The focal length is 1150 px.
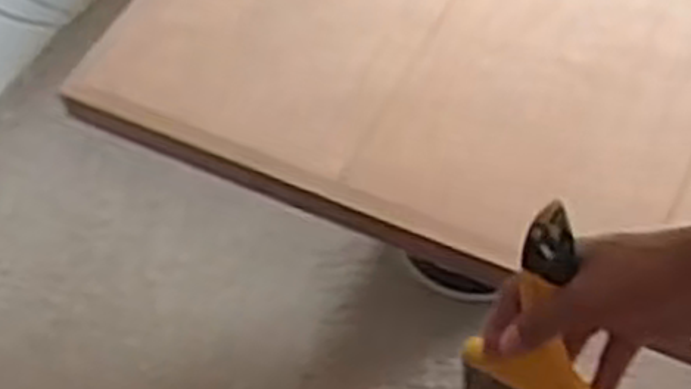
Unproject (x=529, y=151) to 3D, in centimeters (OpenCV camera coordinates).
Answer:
(18.3, -4.3, 114.3)

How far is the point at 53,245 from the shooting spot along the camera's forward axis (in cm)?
188.5

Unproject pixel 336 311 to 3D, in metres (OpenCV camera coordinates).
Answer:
(-0.013, 0.181, 1.783)

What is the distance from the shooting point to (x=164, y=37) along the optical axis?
4.010ft

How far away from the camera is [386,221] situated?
1.09 m

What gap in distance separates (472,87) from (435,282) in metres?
0.64

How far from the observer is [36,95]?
6.712 ft

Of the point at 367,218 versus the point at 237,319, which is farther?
the point at 237,319

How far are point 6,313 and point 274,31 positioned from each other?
2.674 ft

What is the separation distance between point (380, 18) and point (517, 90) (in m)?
0.19

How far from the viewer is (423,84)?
1.19 metres

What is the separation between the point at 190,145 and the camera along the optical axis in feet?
3.79

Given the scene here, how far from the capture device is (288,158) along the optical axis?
115.1 cm

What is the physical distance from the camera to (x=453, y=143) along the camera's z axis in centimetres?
115.5

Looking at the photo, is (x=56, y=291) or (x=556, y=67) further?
(x=56, y=291)

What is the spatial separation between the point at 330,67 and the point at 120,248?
2.465ft

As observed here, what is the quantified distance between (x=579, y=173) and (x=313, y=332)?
739 mm

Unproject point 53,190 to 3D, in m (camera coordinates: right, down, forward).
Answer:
(-0.488, -0.006, 1.951)

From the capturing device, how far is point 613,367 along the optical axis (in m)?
0.69

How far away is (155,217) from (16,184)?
10.77 inches
